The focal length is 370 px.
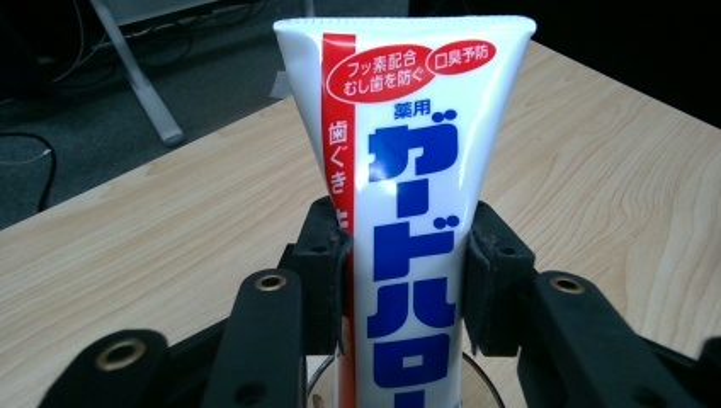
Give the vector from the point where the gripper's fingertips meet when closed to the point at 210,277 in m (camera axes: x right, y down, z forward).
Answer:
(-0.120, 0.046, 0.156)

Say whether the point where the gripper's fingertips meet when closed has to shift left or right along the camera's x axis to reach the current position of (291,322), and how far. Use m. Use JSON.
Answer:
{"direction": "left", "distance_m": 0.021}

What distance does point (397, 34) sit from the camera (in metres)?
0.076

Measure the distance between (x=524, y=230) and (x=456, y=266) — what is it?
0.238 metres

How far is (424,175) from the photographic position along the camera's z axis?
8.2cm

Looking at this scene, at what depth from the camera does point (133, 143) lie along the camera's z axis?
4.058ft

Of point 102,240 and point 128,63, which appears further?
point 128,63

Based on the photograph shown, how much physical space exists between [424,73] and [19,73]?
1.511 meters

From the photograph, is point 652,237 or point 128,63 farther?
point 128,63

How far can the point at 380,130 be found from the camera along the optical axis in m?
0.079

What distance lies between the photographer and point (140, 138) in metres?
1.252

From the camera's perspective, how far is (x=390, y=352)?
89 mm

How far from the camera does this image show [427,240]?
8.5cm

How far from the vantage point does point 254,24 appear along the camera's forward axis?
67.78 inches

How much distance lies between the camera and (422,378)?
0.297 feet

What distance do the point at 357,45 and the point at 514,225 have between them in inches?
10.30

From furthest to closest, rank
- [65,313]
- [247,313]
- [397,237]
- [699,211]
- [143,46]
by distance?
1. [143,46]
2. [699,211]
3. [65,313]
4. [397,237]
5. [247,313]

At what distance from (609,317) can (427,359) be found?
42 mm

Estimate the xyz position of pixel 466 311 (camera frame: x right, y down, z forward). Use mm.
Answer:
(25, 26, 88)

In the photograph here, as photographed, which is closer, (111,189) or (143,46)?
(111,189)

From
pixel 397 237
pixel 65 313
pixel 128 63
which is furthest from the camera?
pixel 128 63

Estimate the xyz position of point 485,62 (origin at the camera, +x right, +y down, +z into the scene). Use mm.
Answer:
(26, -30, 78)

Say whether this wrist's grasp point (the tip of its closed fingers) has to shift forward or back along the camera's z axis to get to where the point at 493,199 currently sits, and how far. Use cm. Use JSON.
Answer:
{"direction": "forward", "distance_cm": 20.3}

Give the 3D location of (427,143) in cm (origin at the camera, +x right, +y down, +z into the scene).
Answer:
(1.5, -1.3, 8.0)

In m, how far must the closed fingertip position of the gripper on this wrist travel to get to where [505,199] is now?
0.233

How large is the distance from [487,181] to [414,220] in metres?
0.266

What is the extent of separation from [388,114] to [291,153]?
278mm
